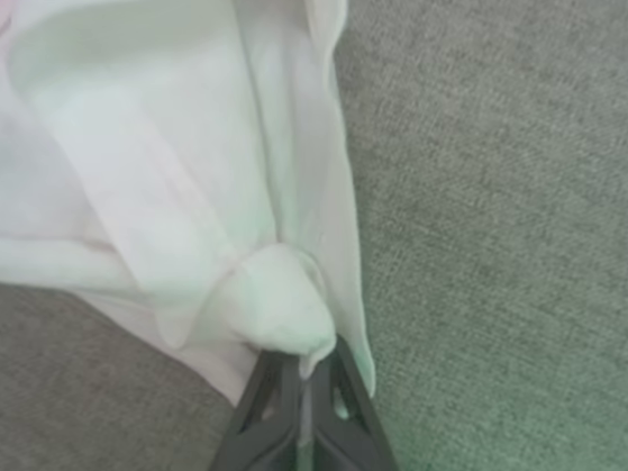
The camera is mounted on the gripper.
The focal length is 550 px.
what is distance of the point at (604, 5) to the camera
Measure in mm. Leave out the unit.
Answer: 124
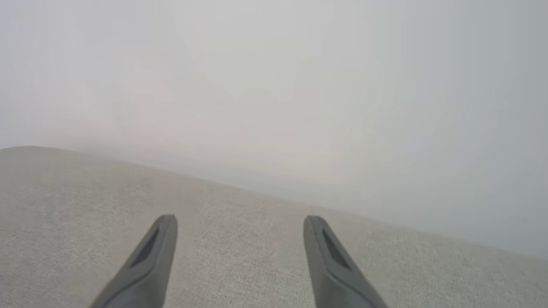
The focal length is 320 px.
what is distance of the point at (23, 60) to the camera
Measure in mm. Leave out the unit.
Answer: 611
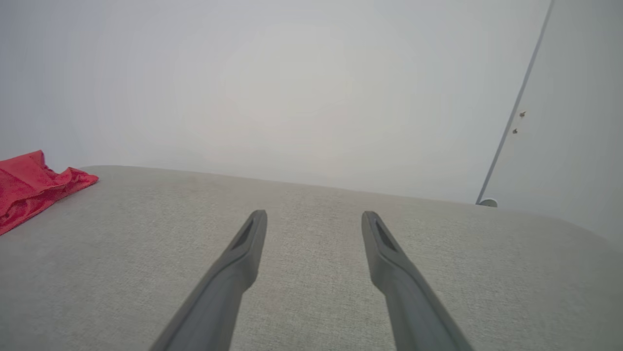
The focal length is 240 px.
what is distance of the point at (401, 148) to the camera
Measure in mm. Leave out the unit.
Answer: 530
